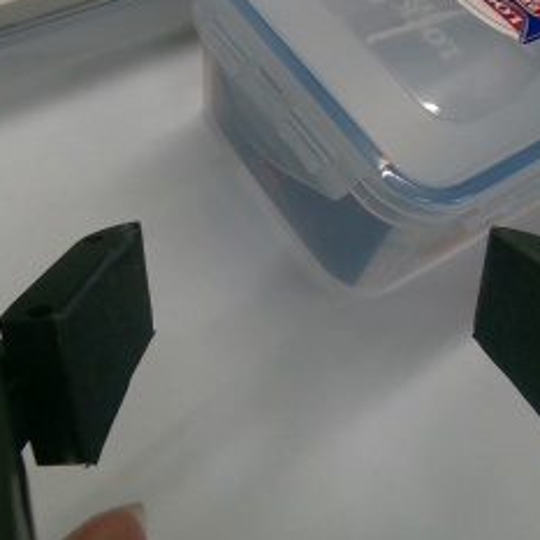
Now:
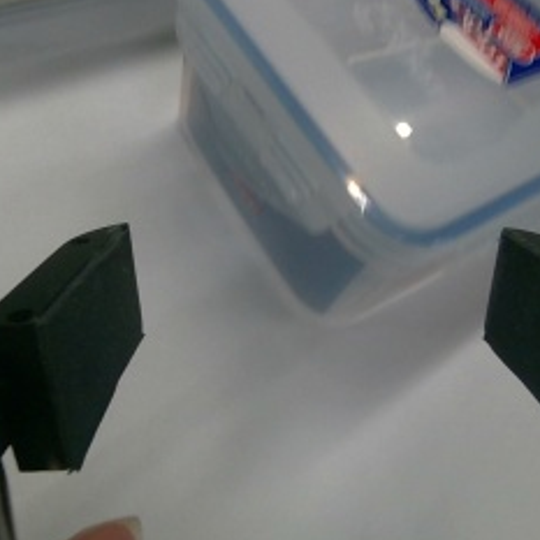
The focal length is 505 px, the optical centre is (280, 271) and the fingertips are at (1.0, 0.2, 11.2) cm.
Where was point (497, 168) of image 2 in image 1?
[519, 123]
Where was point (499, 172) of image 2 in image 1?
[521, 127]
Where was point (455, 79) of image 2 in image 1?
[472, 44]
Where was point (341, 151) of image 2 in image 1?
[357, 117]
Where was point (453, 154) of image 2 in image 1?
[472, 112]
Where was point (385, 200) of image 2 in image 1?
[404, 161]
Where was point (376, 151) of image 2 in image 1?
[392, 115]
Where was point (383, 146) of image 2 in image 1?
[399, 110]
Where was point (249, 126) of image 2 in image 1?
[267, 103]
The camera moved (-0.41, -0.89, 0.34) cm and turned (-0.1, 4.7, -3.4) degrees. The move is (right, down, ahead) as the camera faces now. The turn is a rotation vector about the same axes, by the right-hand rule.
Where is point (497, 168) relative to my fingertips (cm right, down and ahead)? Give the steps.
Match in image 1: (519, 123)
Lens distortion: small
Corrected for the turn = (519, 123) rotated by (0.1, -4.7, 3.4) degrees = (478, 140)
Parallax in y = 140 − 168 = -28 px
Pixels from centre = 140 − 271 = -131 px
Depth = (focal length × move down − pixels from centre × move ahead) ÷ parallax = (505 × (-0.89) − (-131) × 0.34) ÷ (-28) = (-449.45 − (-44.54)) ÷ (-28) = -404.91 ÷ (-28) = 14.5 cm
Right of the camera = (x − centre x) × depth ÷ focal length = (497 − 280) × 14.5 ÷ 505 = 6.2 cm
Down from the camera = (y − centre y) × depth ÷ focal length = (168 − 271) × 14.5 ÷ 505 = -3.0 cm
Offset = (right, down, depth) − fingertips = (6.2, -3.0, 14.5) − (1.0, 0.2, 11.2) = (5.2, -3.2, 3.3) cm
Between the fingers? no
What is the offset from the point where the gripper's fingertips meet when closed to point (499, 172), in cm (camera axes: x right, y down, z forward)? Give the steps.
Match in image 1: (521, 127)
Lens distortion: small
Corrected for the turn = (521, 127) rotated by (0.1, -4.7, 3.4) degrees = (480, 144)
Parallax in y = 144 − 172 = -28 px
Pixels from centre = 144 − 271 = -127 px
Depth = (focal length × move down − pixels from centre × move ahead) ÷ parallax = (505 × (-0.89) − (-127) × 0.34) ÷ (-28) = (-449.45 − (-43.18)) ÷ (-28) = -406.27 ÷ (-28) = 14.5 cm
Right of the camera = (x − centre x) × depth ÷ focal length = (499 − 280) × 14.5 ÷ 505 = 6.3 cm
Down from the camera = (y − centre y) × depth ÷ focal length = (172 − 271) × 14.5 ÷ 505 = -2.8 cm
Offset = (right, down, depth) − fingertips = (6.3, -2.8, 14.5) − (1.0, 0.2, 11.2) = (5.3, -3.0, 3.3) cm
Between the fingers? no
